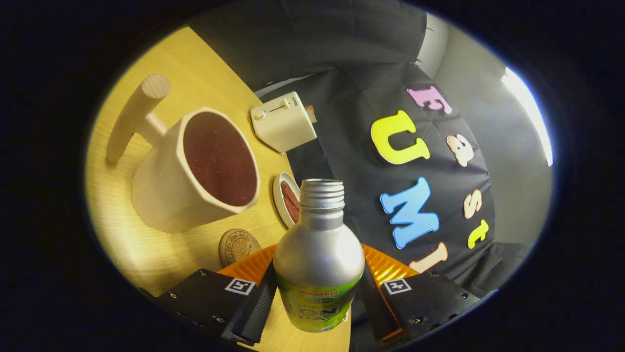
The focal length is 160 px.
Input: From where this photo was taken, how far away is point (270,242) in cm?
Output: 24.3 centimetres
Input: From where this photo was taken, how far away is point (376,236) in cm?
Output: 66.1 centimetres
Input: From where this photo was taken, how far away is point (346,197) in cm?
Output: 69.1 centimetres
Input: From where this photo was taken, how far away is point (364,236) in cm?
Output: 66.5 centimetres
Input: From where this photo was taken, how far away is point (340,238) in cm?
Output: 9.3 centimetres
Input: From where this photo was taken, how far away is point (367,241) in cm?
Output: 66.2 centimetres
